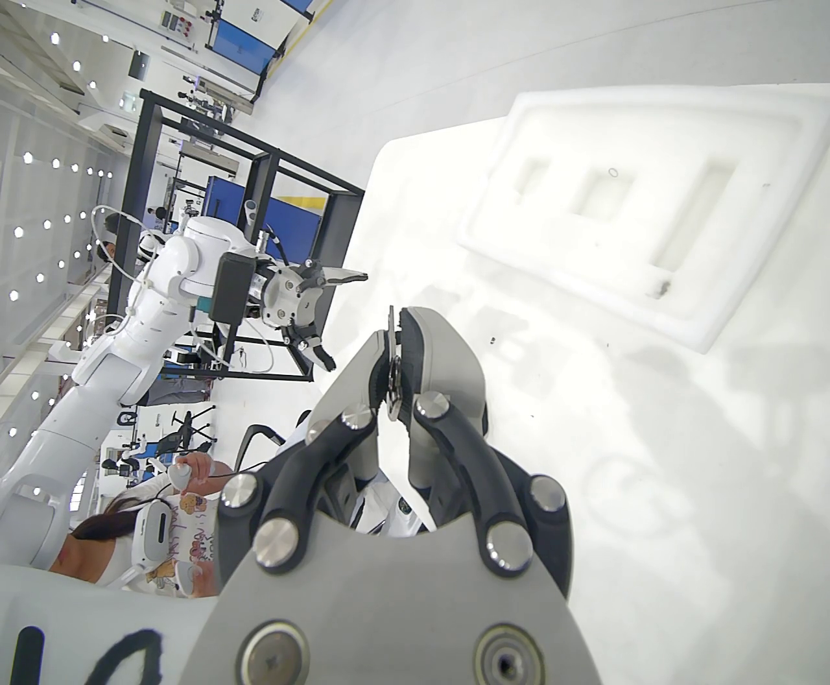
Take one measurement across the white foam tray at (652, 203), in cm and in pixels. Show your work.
Actual size ≈ 20.0 cm
Edges: (592, 301), (687, 87)
Size in the image = √((687 − 592)² + (301 − 87)²) = 234 px
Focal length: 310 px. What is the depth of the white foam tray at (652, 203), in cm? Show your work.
Depth = focal length × actual size / size in the image = 310 × 20.0 / 234 = 26.5 cm
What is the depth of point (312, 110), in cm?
274.6
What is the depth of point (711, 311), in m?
0.215
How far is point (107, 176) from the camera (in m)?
3.967
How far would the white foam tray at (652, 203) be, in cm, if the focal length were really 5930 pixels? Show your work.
Depth = focal length × actual size / size in the image = 5930 × 20.0 / 234 = 506.8 cm
